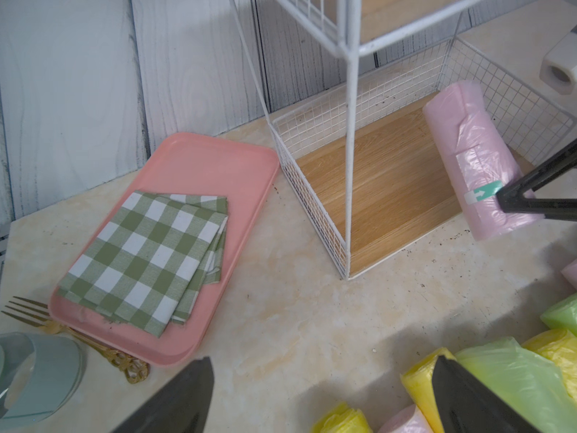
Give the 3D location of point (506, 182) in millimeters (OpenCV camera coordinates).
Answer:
(177, -26, 179)

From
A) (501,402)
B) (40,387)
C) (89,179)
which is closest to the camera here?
(501,402)

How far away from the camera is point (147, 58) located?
367 millimetres

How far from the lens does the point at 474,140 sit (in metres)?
0.20

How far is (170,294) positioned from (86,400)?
126mm

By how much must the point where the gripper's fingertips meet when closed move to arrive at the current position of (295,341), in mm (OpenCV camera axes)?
(-2, 74, 169)

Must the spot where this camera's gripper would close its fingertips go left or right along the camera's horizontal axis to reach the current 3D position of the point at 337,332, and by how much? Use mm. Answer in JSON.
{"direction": "right", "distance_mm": 43}

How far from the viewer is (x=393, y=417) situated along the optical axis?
0.20 meters

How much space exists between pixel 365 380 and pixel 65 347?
0.32 metres

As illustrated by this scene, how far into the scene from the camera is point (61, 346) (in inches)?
11.08

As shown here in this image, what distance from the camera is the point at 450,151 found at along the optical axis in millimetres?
209

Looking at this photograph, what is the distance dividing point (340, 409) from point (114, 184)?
1.456ft

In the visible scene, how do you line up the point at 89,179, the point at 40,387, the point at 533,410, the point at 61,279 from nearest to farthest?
the point at 533,410, the point at 40,387, the point at 61,279, the point at 89,179

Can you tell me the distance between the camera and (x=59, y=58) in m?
0.34

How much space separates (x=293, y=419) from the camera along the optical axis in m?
0.23

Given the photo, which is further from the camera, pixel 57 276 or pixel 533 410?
pixel 57 276

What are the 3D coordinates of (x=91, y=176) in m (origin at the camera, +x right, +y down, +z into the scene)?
(-0.317, -0.059, 0.439)

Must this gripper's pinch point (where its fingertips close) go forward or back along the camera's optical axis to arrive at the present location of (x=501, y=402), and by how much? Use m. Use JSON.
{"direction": "back", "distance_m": 0.032}

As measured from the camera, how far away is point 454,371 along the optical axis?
7.4 cm

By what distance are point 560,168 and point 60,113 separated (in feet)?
1.80

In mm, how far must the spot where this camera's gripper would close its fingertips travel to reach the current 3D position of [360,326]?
186

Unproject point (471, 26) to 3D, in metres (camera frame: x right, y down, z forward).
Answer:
(0.372, -0.360, 0.469)

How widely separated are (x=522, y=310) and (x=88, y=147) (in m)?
0.61

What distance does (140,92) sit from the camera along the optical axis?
0.39 metres

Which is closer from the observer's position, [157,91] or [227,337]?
[227,337]

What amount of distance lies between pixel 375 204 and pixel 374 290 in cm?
10.5

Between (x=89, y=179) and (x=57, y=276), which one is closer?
(x=57, y=276)
